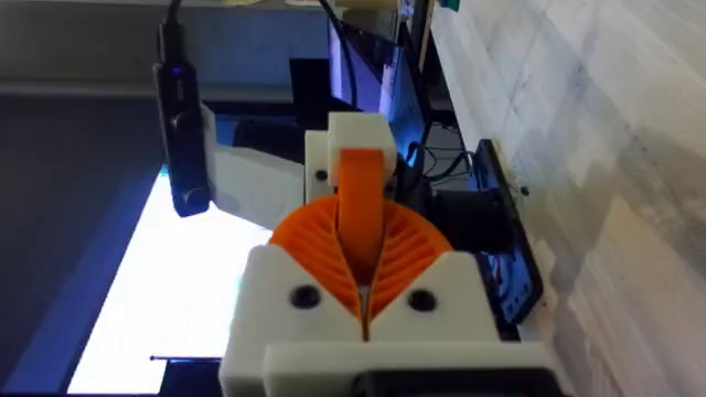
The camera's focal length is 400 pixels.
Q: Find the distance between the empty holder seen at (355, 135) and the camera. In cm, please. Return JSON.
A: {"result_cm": 23.6}
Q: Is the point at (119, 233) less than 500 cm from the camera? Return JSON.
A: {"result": true}
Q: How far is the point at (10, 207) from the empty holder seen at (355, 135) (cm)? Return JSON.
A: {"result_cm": 370.1}
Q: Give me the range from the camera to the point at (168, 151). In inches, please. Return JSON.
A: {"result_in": 11.9}
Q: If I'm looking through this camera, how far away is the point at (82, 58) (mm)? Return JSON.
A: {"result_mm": 3649}
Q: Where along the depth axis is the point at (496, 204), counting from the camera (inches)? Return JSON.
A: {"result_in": 15.9}
